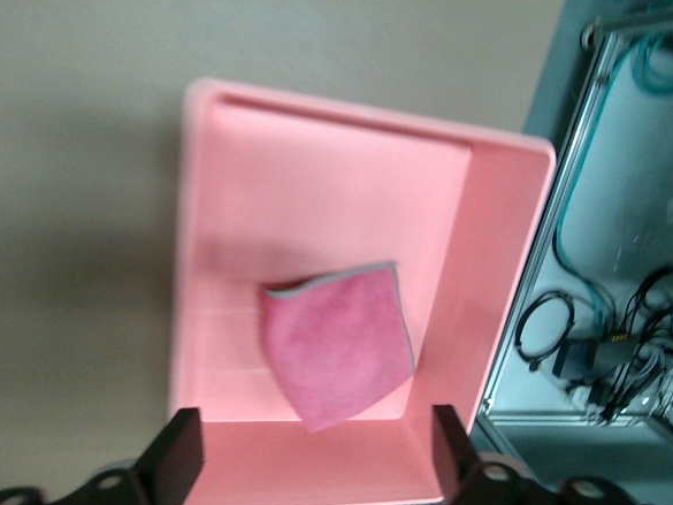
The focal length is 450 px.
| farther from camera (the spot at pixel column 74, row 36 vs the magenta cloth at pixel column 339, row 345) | the magenta cloth at pixel column 339, row 345 |
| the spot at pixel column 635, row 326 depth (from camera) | 149.1 cm |
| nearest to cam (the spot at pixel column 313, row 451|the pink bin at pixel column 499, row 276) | the pink bin at pixel column 499, row 276 |
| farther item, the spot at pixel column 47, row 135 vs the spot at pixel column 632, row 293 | the spot at pixel column 632, row 293 |
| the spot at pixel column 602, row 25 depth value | 106.3 cm |
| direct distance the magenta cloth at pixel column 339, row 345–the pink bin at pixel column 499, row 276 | 15.0 cm |
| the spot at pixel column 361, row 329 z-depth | 40.4 cm |
